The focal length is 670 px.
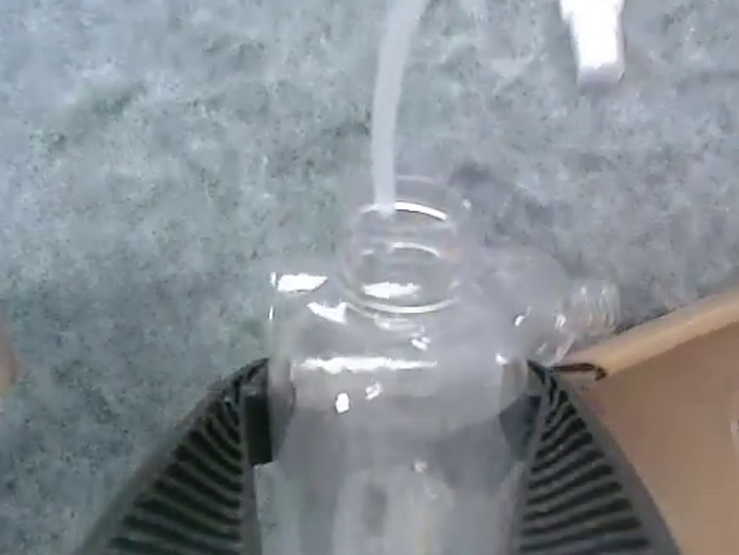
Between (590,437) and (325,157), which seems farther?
(325,157)

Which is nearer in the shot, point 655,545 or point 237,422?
point 655,545

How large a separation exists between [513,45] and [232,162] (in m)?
0.112

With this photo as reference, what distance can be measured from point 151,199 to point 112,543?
0.513 ft

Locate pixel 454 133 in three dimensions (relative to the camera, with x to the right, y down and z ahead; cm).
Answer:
(3.0, -5.1, 23.9)

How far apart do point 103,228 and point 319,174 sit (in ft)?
0.232

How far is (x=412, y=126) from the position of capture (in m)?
0.239

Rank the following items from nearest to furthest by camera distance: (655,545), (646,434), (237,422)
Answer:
(655,545), (237,422), (646,434)

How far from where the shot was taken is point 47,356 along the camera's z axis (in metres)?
0.216

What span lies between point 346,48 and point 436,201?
6.4cm

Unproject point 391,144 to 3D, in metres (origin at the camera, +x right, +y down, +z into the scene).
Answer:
(0.008, -0.047, 0.237)

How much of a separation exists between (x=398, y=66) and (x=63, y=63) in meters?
0.112

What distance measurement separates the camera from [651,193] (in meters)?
0.242

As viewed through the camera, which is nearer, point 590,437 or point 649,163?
point 590,437

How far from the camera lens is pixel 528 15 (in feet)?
0.823

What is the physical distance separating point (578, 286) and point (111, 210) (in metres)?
0.158

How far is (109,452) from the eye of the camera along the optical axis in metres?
0.213

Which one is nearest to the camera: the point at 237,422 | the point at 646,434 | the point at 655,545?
the point at 655,545

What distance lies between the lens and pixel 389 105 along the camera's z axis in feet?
0.787

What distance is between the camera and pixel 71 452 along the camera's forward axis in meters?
0.212

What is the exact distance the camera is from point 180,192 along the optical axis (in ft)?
0.747

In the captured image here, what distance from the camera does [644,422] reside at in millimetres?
217

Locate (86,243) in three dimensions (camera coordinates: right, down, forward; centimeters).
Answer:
(-8.9, -1.1, 22.3)
